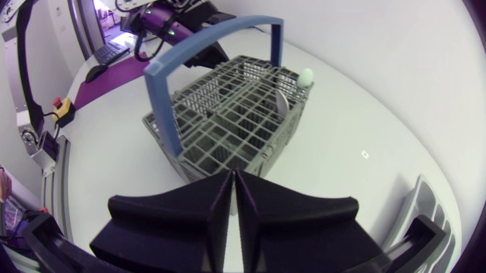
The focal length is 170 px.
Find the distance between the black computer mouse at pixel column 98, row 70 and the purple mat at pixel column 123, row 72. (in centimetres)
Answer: roughly 15.8 cm
